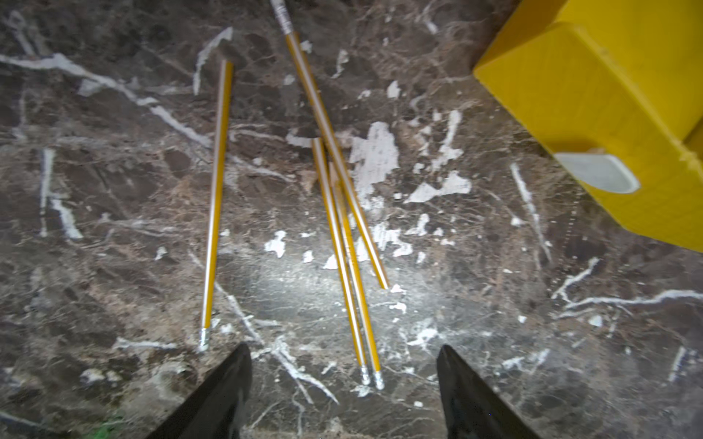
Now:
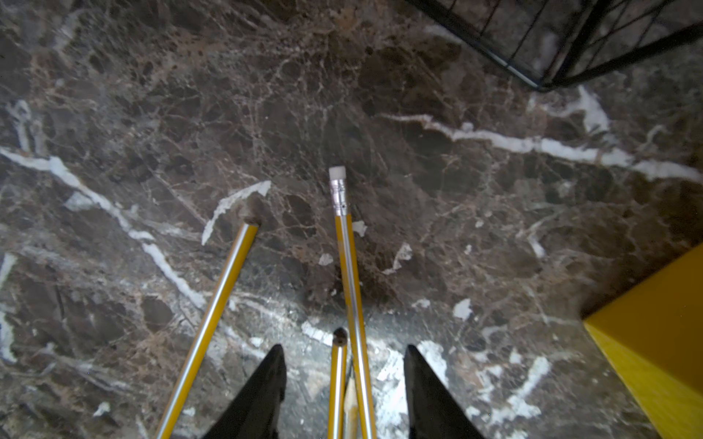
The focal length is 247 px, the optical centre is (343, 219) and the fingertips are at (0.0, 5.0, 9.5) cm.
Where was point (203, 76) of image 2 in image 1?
out of view
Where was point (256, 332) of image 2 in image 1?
[255, 154]
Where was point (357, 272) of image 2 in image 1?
[313, 81]
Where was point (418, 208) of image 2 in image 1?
[343, 18]
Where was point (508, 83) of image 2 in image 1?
out of view
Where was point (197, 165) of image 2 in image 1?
[172, 29]
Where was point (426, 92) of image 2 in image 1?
out of view
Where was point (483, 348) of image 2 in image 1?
[414, 116]
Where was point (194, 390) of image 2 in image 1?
[223, 215]
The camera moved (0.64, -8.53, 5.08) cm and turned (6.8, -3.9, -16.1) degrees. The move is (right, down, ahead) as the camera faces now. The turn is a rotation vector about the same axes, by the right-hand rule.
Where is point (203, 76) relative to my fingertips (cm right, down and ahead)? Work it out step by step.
In image 1: out of view, so can't triangulate
Depth ~ 10.5 cm
Right of the camera ~ -6.0 cm
Down from the camera ~ -5.7 cm
Offset = (right, down, depth) - fingertips = (-6.0, -5.7, 10.5) - (0.0, 5.0, 9.5) = (-6.0, -10.7, 1.0) cm
Between the fingers? no
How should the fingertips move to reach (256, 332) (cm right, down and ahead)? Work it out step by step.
In image 1: (255, 154)
Lens distortion: small
Without the rotation = (255, 154) rotated by (-6.8, 3.9, 16.1) degrees = (292, 167)
Parallax in y = 167 - 332 = -165 px
Pixels from centre = 167 - 219 = -52 px
Depth = (focal length * move down - pixels from centre * move ahead) / parallax = (247 * (-8.53) - (-52) * 5.08) / (-165) = (-2106.91 - (-264.16)) / (-165) = -1842.75 / (-165) = 11.2 cm
Right of the camera ~ -4.0 cm
Down from the camera ~ 4.8 cm
Offset = (right, down, depth) - fingertips = (-4.0, 4.8, 11.2) - (0.0, 5.0, 9.5) = (-4.0, -0.2, 1.7) cm
Between the fingers? no
